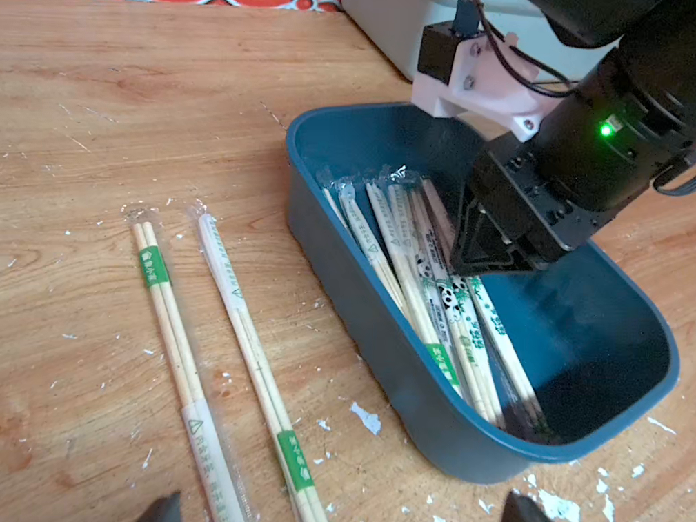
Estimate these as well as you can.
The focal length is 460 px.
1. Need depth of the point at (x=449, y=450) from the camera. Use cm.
I'd estimate 22.0 centimeters.
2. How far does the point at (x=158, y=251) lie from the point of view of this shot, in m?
The camera is 0.275 meters from the point at (x=158, y=251).
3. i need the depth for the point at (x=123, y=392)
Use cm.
22.4 centimeters from the camera.
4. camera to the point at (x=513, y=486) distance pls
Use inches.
I'd say 9.8 inches.
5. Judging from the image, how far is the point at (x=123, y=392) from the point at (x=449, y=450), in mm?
About 159 millimeters, straight-line.
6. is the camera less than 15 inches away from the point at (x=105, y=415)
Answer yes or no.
yes
